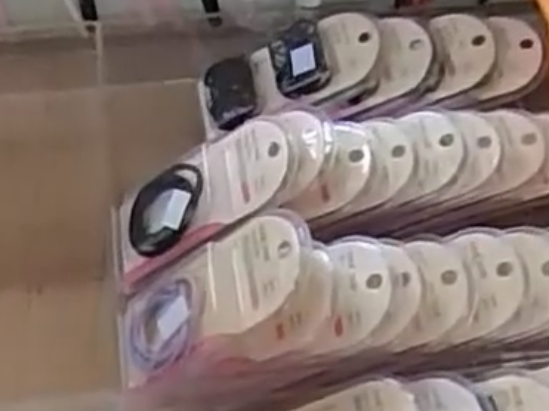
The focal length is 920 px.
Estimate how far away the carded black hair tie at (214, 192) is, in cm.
57.5
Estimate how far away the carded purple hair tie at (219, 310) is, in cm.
51.3
